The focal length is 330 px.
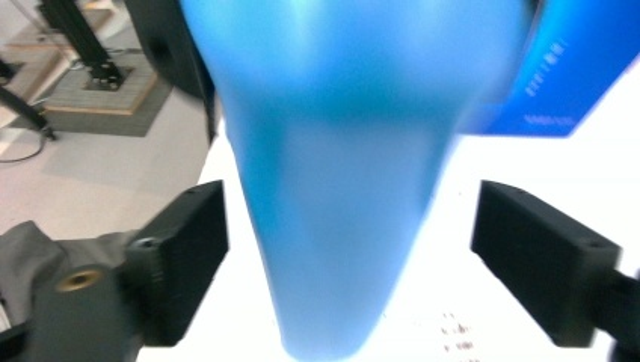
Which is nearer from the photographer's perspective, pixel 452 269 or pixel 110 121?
pixel 452 269

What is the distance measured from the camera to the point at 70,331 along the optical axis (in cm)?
5.0

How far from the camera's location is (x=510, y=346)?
0.234m

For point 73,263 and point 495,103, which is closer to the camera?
point 495,103

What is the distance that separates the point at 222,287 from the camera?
0.882 feet

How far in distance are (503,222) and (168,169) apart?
126.8cm

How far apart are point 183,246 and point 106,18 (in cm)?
234.3

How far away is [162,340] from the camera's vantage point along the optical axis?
0.224 ft

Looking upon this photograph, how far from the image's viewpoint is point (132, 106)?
137.7 centimetres

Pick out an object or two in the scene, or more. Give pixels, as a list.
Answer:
- bottle (338, 187)

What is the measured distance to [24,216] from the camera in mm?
1129

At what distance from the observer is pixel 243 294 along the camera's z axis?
264mm

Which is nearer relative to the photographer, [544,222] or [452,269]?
[544,222]

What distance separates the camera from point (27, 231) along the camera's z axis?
371 mm

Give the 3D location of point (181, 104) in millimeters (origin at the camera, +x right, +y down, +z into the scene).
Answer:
(-599, -331, 1425)

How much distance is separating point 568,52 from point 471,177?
5.16 inches

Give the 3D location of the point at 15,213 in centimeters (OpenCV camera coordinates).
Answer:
(-106.2, 11.5, 114.0)

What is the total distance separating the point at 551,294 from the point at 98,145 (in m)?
1.540
